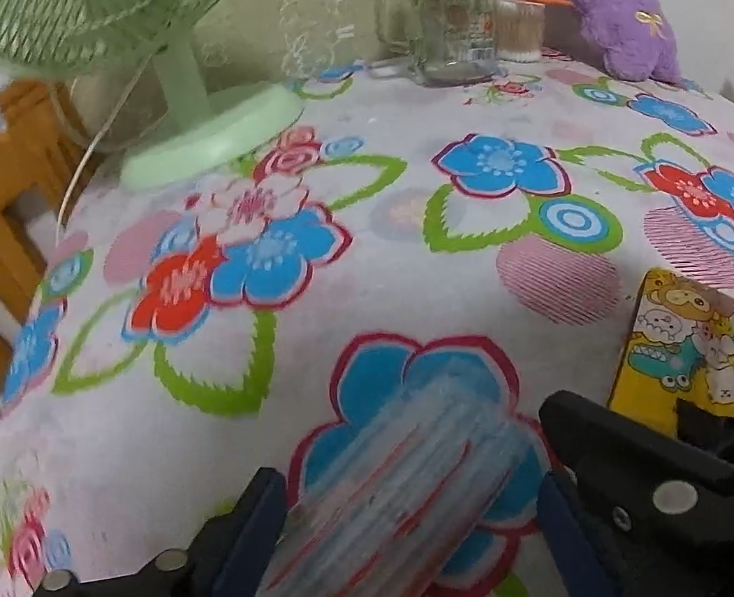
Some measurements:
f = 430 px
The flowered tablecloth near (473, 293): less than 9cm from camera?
No

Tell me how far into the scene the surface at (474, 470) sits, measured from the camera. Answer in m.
I'd say 0.110m.

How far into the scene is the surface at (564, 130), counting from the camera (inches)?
Estimated at 10.4in.

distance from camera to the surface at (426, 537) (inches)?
Depth: 3.9in.

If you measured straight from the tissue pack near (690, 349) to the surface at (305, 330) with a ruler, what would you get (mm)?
139mm or so.

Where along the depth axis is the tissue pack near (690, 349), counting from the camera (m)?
It's roughly 0.105m from the lens.

